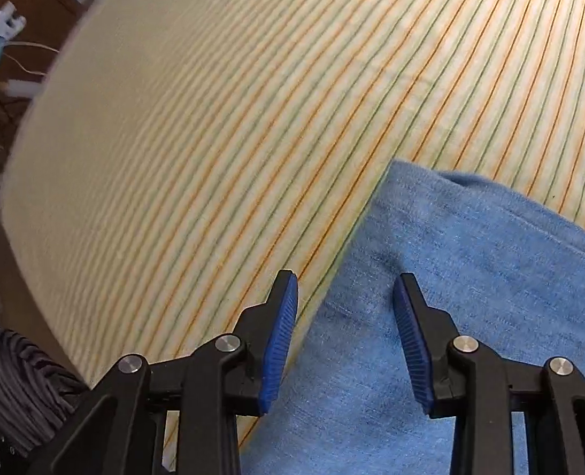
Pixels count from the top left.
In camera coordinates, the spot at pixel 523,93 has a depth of 122 millimetres.
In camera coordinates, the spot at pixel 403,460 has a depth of 119 millimetres.
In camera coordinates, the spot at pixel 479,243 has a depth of 117 millimetres.
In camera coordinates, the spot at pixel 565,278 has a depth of 103 millimetres.
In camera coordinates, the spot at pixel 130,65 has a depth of 216 millimetres.
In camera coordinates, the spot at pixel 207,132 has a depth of 176 millimetres.
